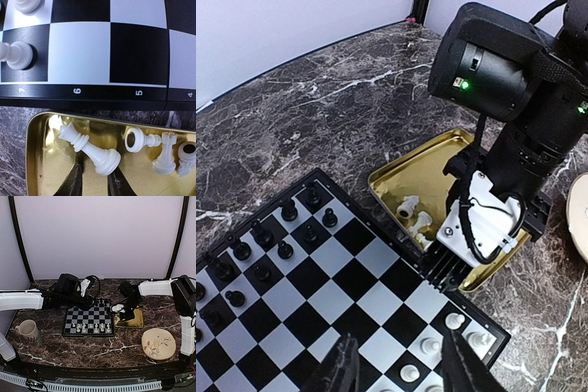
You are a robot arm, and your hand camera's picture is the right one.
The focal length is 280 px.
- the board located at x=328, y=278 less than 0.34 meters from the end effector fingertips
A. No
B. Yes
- B
